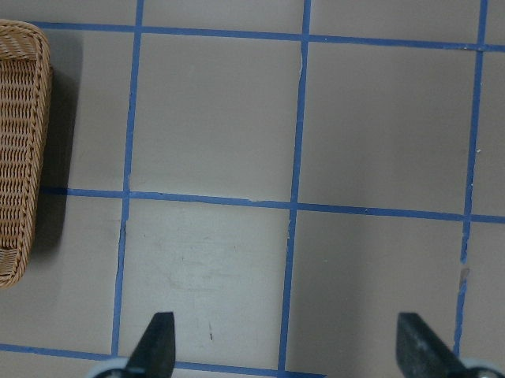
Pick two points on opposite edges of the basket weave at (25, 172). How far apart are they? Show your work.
True size ≈ 31.7 cm
Endpoints: (25, 23), (25, 267)
Apparent size = 267 - 23 = 244 px
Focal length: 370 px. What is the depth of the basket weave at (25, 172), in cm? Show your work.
Distance from the camera = focal length * true size / apparent size = 370 * 31.7 / 244 = 48.1 cm
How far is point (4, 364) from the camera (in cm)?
53.2
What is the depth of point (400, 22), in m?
0.512
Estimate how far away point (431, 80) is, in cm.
51.1
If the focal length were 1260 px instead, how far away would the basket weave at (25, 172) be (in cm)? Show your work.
Distance from the camera = focal length * true size / apparent size = 1260 * 31.7 / 244 = 163.7 cm
